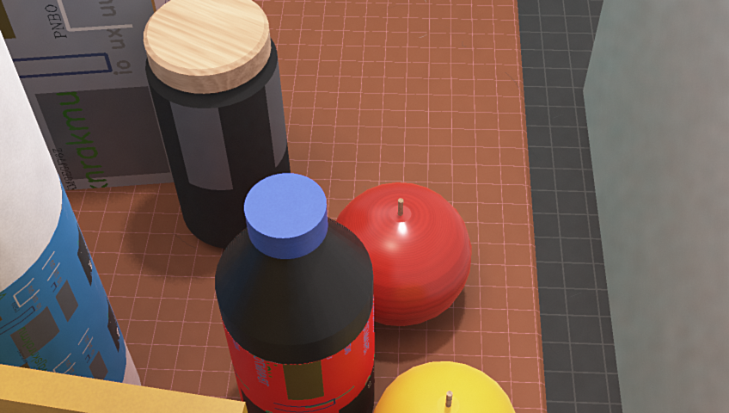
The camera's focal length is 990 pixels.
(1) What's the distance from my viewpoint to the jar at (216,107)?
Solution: about 17.5 inches
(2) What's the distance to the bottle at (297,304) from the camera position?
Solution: about 14.7 inches
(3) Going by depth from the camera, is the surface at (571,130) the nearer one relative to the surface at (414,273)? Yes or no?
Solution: no
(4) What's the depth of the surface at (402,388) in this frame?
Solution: about 16.7 inches
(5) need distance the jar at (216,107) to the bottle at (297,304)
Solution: about 4.5 inches
